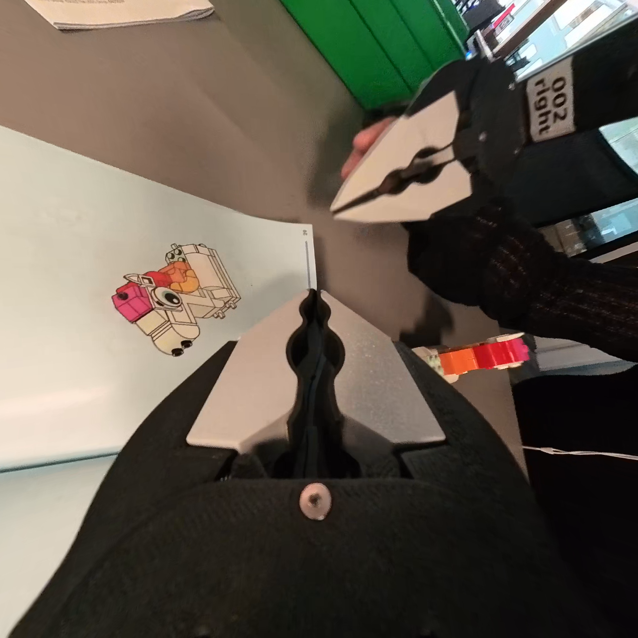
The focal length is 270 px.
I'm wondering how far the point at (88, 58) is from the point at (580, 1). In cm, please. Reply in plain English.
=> ~773.0 cm
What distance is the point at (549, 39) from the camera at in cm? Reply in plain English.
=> Roughly 426.7 cm.
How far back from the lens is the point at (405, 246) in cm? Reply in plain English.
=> It's 28.2 cm away.
